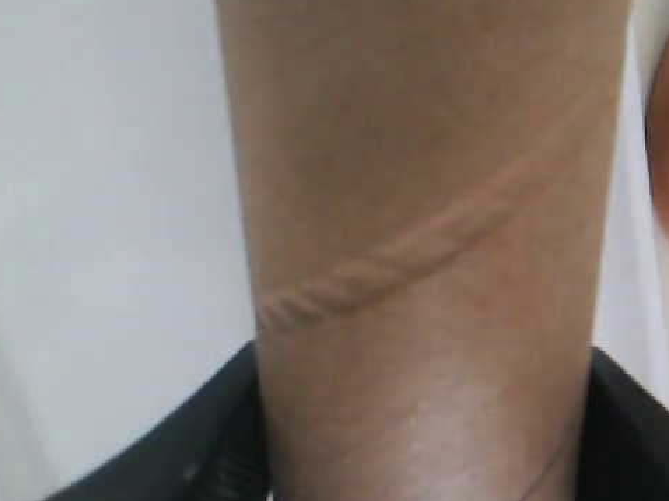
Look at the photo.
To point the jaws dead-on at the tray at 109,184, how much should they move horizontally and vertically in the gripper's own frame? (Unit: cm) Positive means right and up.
(-8.1, +1.6)
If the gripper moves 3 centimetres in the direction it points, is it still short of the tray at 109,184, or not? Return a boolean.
true
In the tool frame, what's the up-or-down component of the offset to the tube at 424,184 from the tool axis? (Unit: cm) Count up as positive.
+4.8
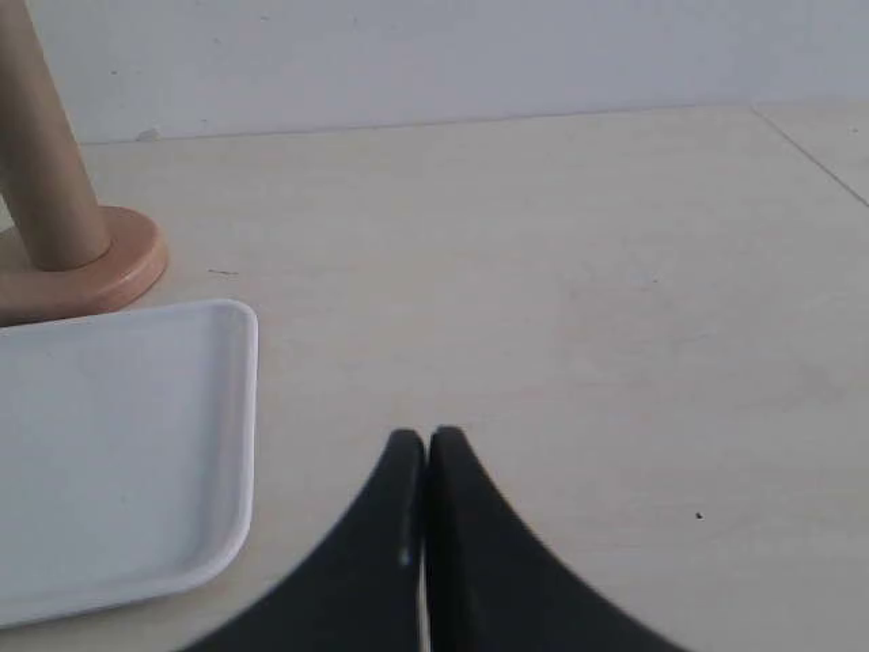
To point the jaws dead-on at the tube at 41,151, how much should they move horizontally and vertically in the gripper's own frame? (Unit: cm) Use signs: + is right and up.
(-21.7, +1.6)
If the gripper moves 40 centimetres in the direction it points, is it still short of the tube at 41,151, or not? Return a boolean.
false
